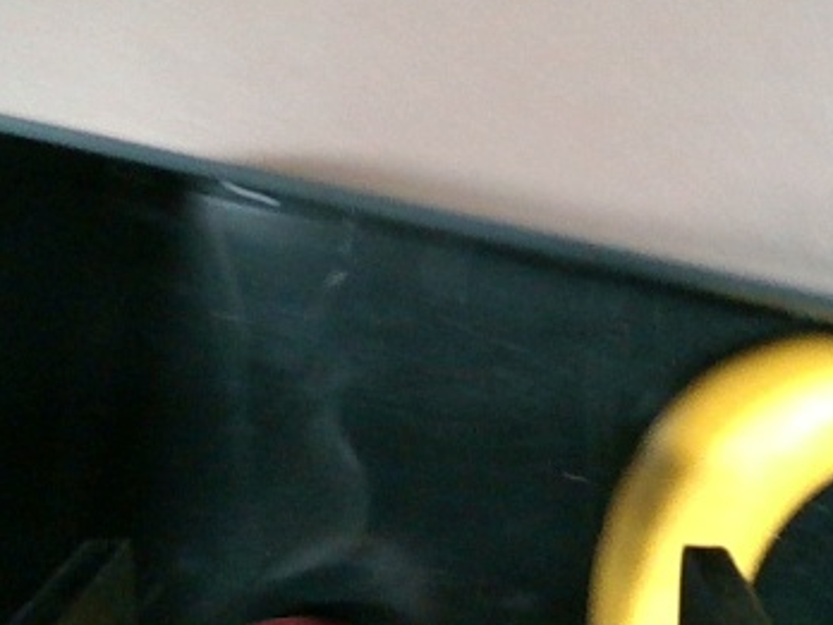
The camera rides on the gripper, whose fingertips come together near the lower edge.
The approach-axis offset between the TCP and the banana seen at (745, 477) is 73 mm.
